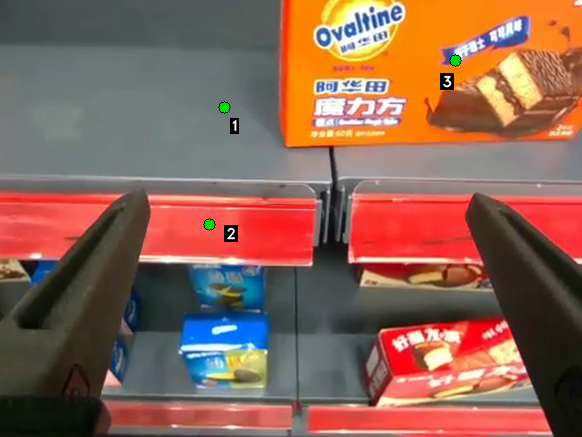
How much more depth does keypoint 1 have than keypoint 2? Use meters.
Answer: Roughly 0.041 metres farther from the camera.
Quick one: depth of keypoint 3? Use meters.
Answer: The camera is 0.206 metres from keypoint 3.
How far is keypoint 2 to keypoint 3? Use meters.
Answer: Around 0.151 metres.
